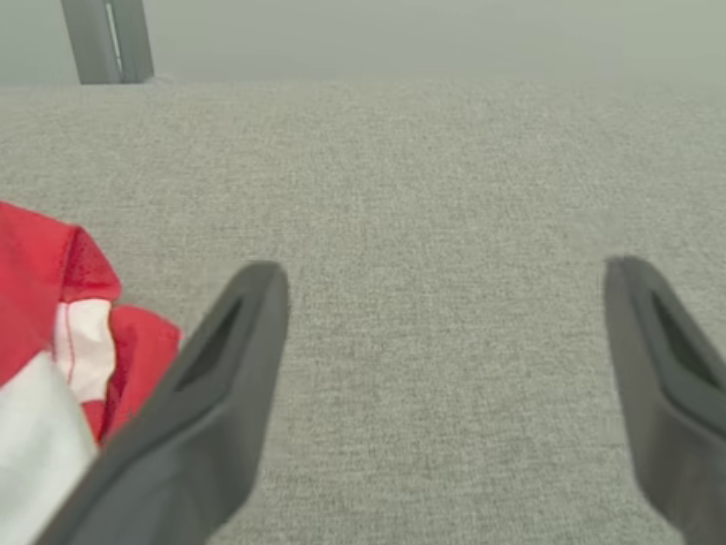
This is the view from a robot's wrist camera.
Camera distance of the spot at (343, 59)?
Answer: 73.9 cm from the camera.
From where the camera sits, does the spot at (552, 346) lie nearer than the spot at (472, 107)? Yes or no?
Answer: yes
Is the spot at (460, 71) nearer the camera than the spot at (335, 274) is? Yes or no?
Answer: no
Estimate the distance between the camera and the spot at (164, 270).
Answer: I'd say 30.1 cm.
Taking depth into account, what's the distance between the spot at (335, 274) and the spot at (343, 59)?
Answer: Roughly 48.2 cm in a straight line.
Check whether the distance from the camera to the spot at (220, 49) exceeds 140 cm. Yes or no?
Answer: no
Estimate the true distance between the spot at (552, 346) and the spot at (220, 49).
Answer: I'd say 54.9 cm.
What's the length of the vector from the spot at (164, 270) to the spot at (460, 71)?
Answer: Best guess: 52.2 cm.
